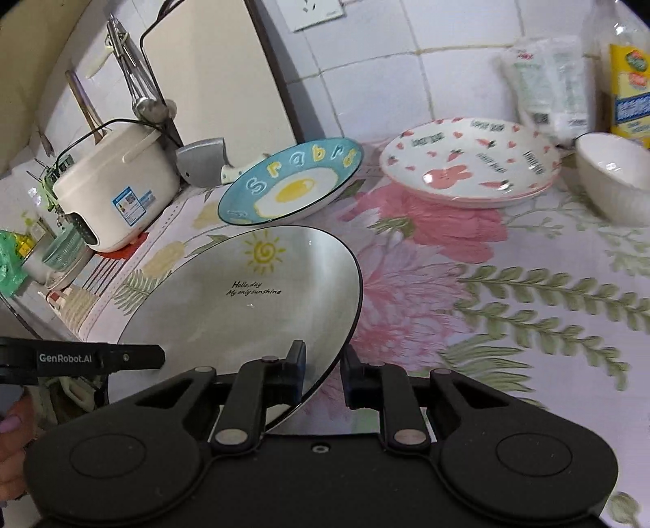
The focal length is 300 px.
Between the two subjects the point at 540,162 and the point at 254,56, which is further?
the point at 254,56

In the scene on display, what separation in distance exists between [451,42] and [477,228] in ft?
0.865

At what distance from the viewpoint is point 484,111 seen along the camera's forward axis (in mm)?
322

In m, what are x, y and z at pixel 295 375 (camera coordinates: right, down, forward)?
(-0.008, 0.032, 0.099)

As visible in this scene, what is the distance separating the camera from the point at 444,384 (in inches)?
3.14

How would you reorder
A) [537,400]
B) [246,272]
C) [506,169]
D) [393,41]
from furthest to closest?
[393,41] → [506,169] → [246,272] → [537,400]

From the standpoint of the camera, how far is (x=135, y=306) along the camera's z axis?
1.161ft

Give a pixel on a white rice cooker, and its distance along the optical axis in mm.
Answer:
(116,183), 443 mm

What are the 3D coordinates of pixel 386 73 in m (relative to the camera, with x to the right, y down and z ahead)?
(0.093, -0.290, 0.341)

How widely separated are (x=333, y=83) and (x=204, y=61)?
0.222m

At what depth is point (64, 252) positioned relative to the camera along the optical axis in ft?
1.792

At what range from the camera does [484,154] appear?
29.5cm

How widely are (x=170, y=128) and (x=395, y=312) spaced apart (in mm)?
574

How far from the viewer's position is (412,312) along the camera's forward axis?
0.672 ft

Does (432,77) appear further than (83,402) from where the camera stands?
No

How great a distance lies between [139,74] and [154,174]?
232mm

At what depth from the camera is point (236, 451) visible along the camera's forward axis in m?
0.052

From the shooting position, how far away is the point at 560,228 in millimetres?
199
